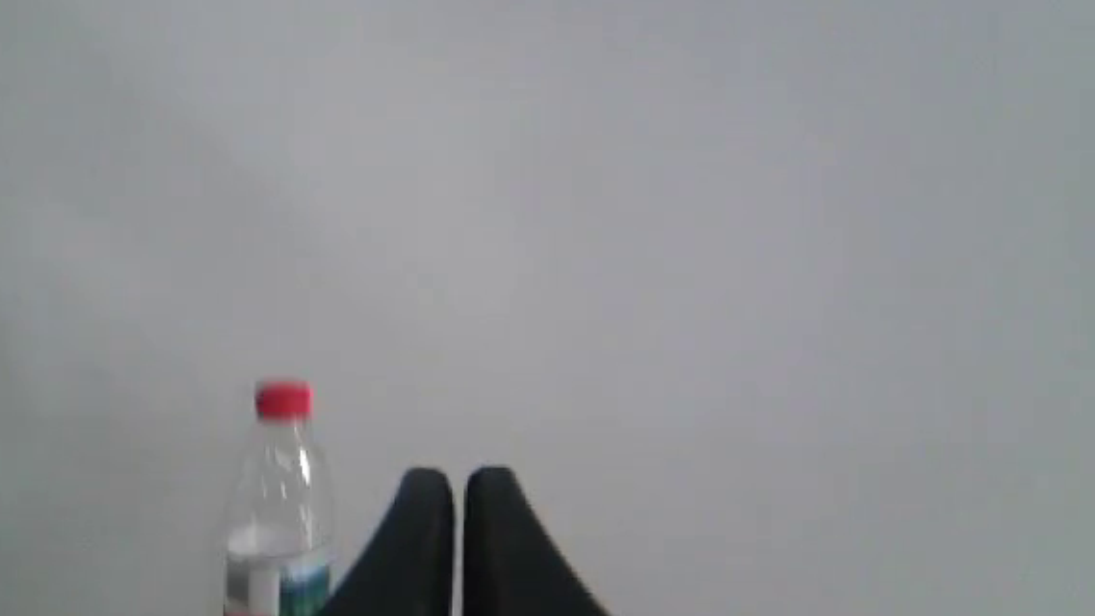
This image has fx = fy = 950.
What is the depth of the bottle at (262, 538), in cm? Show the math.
Physical size ~ 6.3 cm
Opposite edges: (225, 538), (329, 540)
Size in the image = sqrt((329 - 225)**2 + (540 - 538)**2) = 104 px
Distance from the camera = focal length * physical size / size in the image = 950 * 6.3 / 104 = 57.5 cm
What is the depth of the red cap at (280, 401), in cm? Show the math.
Physical size ~ 3.2 cm
Opposite edges: (256, 401), (310, 401)
Size in the image = 310 - 256 = 54 px
Distance from the camera = focal length * physical size / size in the image = 950 * 3.2 / 54 = 56.3 cm
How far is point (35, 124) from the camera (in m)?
0.686
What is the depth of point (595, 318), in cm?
66.8
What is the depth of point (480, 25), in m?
0.654
